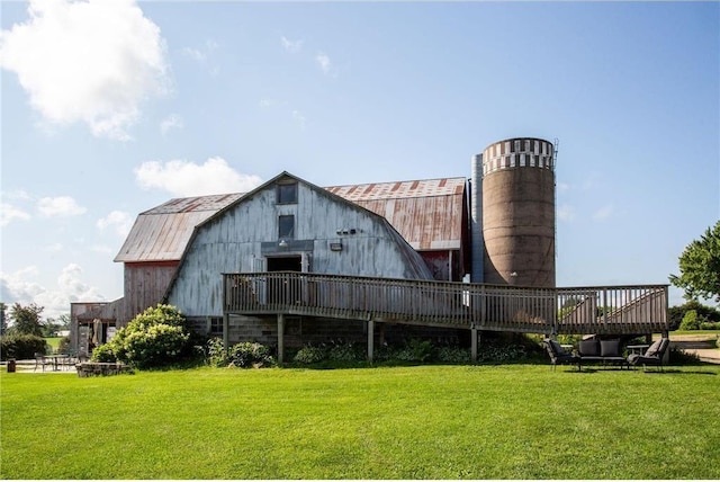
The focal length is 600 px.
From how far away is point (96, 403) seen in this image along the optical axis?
1208cm

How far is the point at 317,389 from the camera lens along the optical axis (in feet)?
40.8

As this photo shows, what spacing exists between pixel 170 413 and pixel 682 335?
28.9 metres

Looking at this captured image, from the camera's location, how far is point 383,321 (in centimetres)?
1767

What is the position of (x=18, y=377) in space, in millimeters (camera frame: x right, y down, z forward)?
(-10855, 4346, 19094)

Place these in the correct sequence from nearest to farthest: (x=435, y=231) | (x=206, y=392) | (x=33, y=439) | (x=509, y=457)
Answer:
1. (x=509, y=457)
2. (x=33, y=439)
3. (x=206, y=392)
4. (x=435, y=231)

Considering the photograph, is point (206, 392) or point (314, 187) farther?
point (314, 187)

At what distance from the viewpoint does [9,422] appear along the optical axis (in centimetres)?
1081

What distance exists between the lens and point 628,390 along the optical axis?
11008mm

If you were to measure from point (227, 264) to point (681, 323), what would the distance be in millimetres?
32551

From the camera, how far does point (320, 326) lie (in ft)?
65.5

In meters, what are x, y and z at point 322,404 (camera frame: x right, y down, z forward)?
(-0.67, 2.92, 10.73)

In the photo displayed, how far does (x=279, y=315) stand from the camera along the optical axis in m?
18.4

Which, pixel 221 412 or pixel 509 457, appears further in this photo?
pixel 221 412

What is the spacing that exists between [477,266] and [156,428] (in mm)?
19768

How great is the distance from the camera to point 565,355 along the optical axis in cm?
1399

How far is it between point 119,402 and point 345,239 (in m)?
10.2

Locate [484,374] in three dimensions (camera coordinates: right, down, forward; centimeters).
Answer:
(279, 299, 1347)

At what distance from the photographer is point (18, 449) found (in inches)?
358

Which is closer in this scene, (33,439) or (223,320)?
(33,439)

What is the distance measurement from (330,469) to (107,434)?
4.21 metres

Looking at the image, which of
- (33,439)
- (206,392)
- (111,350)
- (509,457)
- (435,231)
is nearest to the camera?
(509,457)

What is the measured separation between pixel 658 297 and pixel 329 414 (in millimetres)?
9892
